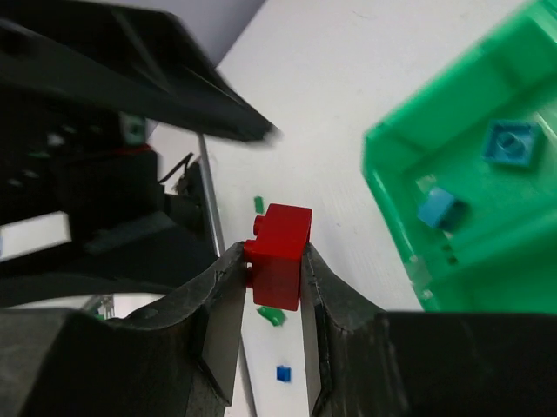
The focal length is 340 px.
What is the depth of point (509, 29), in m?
0.219
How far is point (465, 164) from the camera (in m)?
0.302
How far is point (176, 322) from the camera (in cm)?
6.1
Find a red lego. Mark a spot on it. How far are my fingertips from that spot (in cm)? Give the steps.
Where the fingertips would meet: at (273, 249), depth: about 14.9 cm
Red lego: at (275, 252), depth: about 12.8 cm
Forward = object depth - fingertip depth = 12.8 - 14.9 = -2.1 cm
Right of the fingertips: about 0.2 cm
Down from the fingertips: about -0.1 cm
Total distance = sqrt(forward^2 + right^2 + down^2) = sqrt((-2.1)^2 + 0.2^2 + (-0.1)^2) = 2.1 cm
